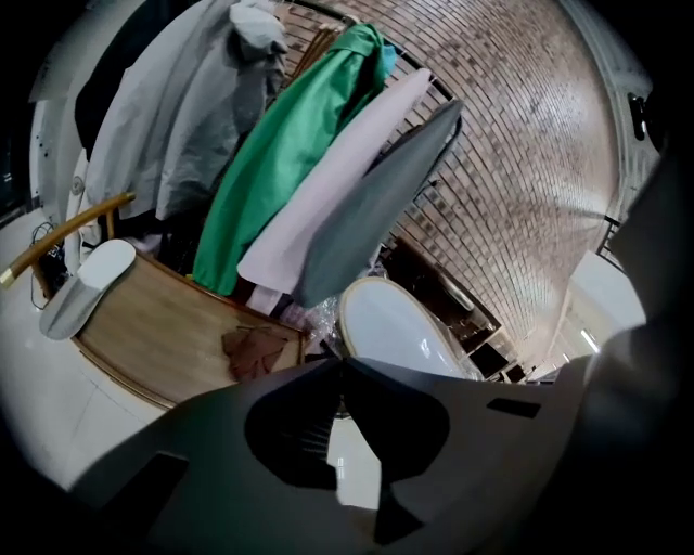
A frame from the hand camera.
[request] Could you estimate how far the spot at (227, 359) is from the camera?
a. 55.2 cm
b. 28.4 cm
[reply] b
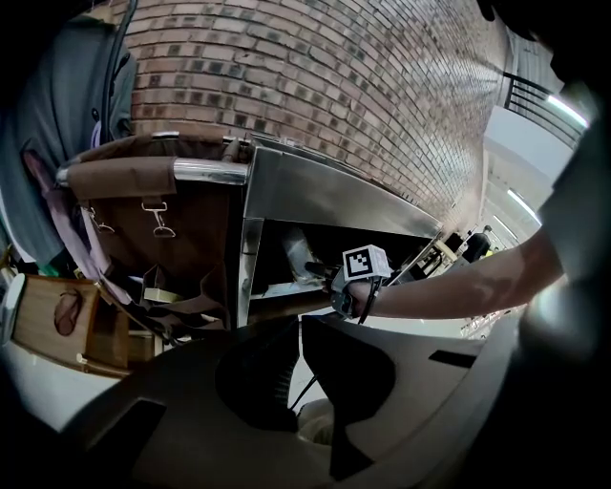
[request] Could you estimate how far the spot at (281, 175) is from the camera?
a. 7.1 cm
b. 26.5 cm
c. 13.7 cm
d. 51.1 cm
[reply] c
